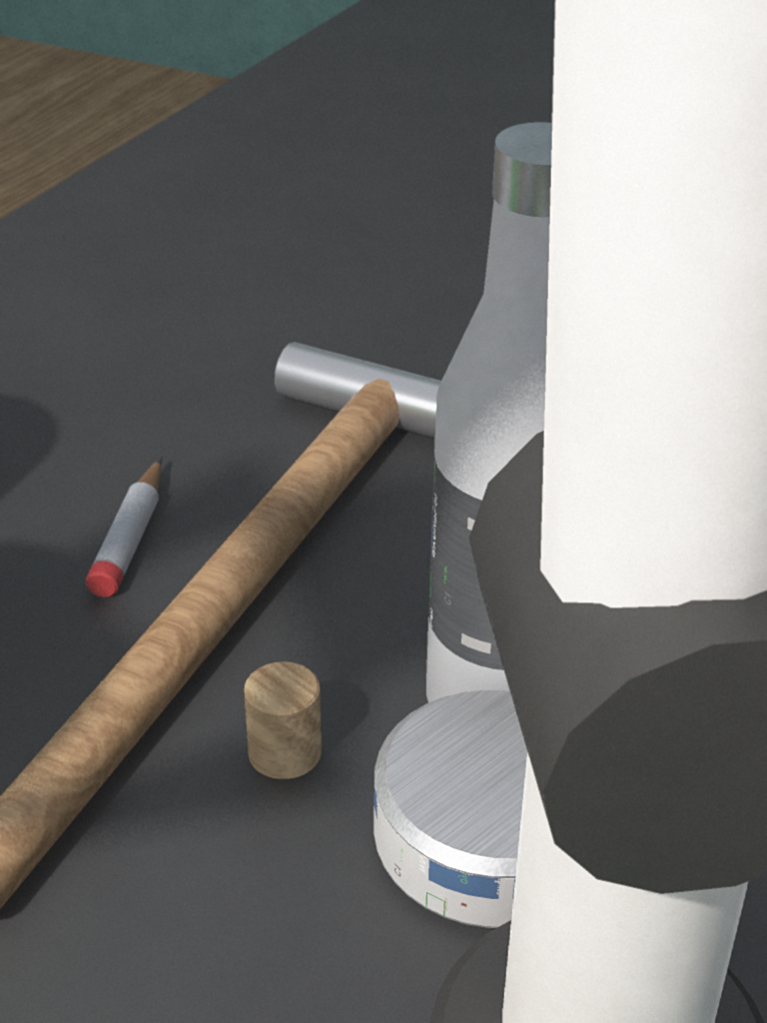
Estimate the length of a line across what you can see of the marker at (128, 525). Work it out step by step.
Real size ~ 1.3 cm
Endpoints: (115, 519), (143, 532)
Apparent size = sqrt((143 - 115)**2 + (532 - 519)**2) = 31 px
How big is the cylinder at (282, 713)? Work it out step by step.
Real size ~ 4.3 cm
Endpoints: (281, 662), (284, 778)
Apparent size = sqrt((284 - 281)**2 + (778 - 662)**2) = 116 px
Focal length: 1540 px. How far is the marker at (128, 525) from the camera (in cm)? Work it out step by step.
Depth = focal length * real size / apparent size = 1540 * 1.3 / 31 = 64.6 cm
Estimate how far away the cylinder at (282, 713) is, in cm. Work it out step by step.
Depth = focal length * real size / apparent size = 1540 * 4.3 / 116 = 57.1 cm
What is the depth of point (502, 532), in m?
0.35
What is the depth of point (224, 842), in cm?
54.7
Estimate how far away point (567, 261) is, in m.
0.28
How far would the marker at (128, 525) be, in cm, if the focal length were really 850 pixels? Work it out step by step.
Depth = focal length * real size / apparent size = 850 * 1.3 / 31 = 35.6 cm
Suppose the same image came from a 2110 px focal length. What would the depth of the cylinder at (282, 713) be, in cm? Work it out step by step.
Depth = focal length * real size / apparent size = 2110 * 4.3 / 116 = 78.2 cm
